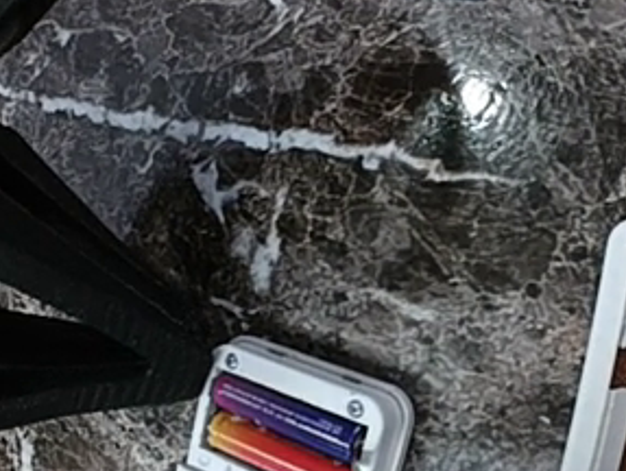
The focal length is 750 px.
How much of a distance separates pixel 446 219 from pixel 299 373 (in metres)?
0.049

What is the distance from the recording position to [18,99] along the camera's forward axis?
0.868 feet

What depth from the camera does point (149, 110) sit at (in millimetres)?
224

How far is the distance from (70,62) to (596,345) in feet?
0.656

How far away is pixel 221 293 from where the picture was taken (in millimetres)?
201

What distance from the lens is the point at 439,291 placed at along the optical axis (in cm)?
16.7

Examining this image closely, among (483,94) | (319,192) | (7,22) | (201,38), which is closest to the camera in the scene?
(7,22)

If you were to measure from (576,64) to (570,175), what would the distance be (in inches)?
0.99

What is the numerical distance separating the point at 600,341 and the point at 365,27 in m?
0.100

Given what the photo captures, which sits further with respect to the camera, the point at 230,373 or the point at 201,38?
the point at 201,38

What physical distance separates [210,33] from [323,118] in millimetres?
51

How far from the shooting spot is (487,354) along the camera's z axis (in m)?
0.159

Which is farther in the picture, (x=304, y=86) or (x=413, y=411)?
(x=304, y=86)

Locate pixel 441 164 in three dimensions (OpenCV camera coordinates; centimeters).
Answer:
(2.9, -1.6, 17.0)

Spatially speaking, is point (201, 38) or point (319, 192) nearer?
point (319, 192)

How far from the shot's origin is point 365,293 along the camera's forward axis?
0.580 feet

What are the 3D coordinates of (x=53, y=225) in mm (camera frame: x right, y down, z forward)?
(-61, -3, 170)

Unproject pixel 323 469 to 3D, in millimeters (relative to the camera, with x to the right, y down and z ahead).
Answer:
(2, 52, 162)

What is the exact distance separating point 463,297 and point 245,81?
87 mm

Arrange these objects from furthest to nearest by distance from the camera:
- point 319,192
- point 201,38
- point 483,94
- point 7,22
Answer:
1. point 201,38
2. point 319,192
3. point 483,94
4. point 7,22

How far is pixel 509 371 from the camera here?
0.511ft

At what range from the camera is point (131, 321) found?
168mm

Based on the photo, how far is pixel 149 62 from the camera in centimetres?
22.6
